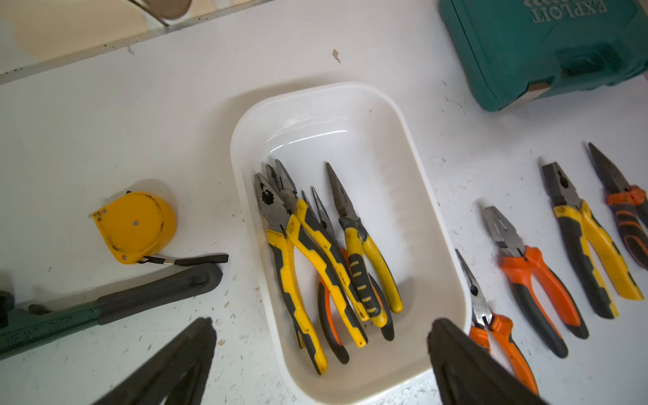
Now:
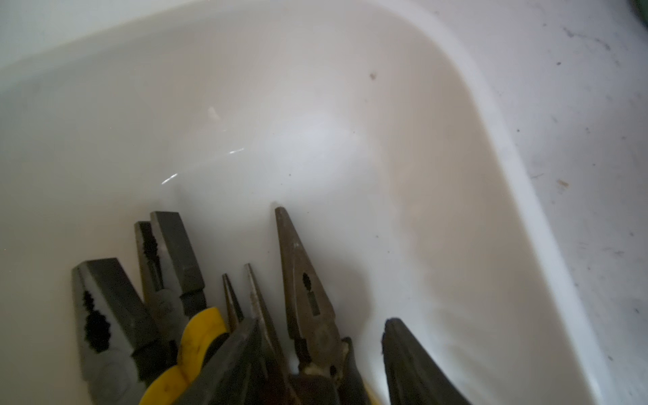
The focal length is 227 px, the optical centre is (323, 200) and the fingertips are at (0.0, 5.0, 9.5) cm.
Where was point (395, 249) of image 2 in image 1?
[376, 182]
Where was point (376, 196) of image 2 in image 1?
[368, 160]
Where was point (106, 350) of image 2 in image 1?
[272, 203]
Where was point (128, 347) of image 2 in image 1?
[281, 201]
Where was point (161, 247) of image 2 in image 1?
[281, 173]
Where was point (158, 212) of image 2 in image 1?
[277, 159]
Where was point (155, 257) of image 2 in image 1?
[277, 178]
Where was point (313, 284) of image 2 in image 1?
[345, 190]
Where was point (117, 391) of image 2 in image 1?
[278, 217]
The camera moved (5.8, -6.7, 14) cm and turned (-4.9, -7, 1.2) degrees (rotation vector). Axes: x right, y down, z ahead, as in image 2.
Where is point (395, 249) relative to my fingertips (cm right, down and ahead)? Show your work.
In image 1: (376, 182)
Lens distortion: small
Corrected for the turn = (376, 182) rotated by (4.9, 7, -1.2) degrees = (406, 160)
Shift in y = 160 - 249 = -89 px
Pixels from centre = 160 - 200 = -40 px
Depth = (focal length · move down - pixels from centre · move ahead) / shift = (227 · (-6.7) - (-40) · 14) / (-89) = (-1520.9 - (-560)) / (-89) = -960.9 / (-89) = 10.8 cm
Right of the camera = (x - centre x) · depth / focal length = (395 - 323) · 10.8 / 227 = 3.4 cm
Down from the camera = (y - centre y) · depth / focal length = (249 - 200) · 10.8 / 227 = 2.3 cm
Offset = (right, down, depth) - fingertips = (3.4, 2.3, 10.8) - (0.0, 5.0, 9.5) = (3.4, -2.7, 1.3) cm
If I closed now, would that point be between the fingertips? no
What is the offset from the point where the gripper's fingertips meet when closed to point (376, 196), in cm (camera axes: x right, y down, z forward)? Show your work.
In image 1: (368, 160)
Lens distortion: small, but non-square pixels can throw off triangulation
Depth ≈ 11.8 cm
Right of the camera = (x - centre x) · depth / focal length = (376 - 323) · 11.8 / 227 = 2.8 cm
Down from the camera = (y - centre y) · depth / focal length = (196 - 200) · 11.8 / 227 = -0.2 cm
Offset = (right, down, depth) - fingertips = (2.8, -0.2, 11.8) - (0.0, 5.0, 9.5) = (2.8, -5.2, 2.3) cm
If I closed now, would that point be between the fingertips? no
